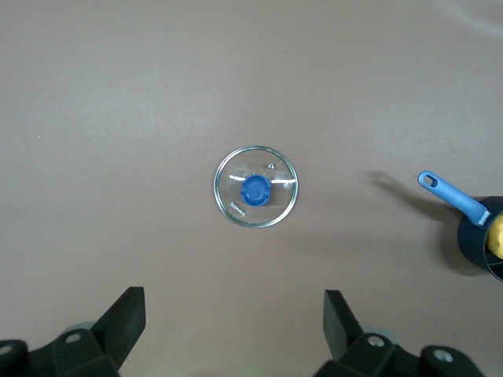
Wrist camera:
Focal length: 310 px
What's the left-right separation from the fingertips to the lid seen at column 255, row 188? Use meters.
It comes to 0.013 meters to the right.
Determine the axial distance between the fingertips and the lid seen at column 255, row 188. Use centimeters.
41.9 centimeters or so.
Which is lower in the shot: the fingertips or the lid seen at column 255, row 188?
In the shot, the fingertips appear lower than the lid seen at column 255, row 188.
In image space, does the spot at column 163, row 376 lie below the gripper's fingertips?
Yes.
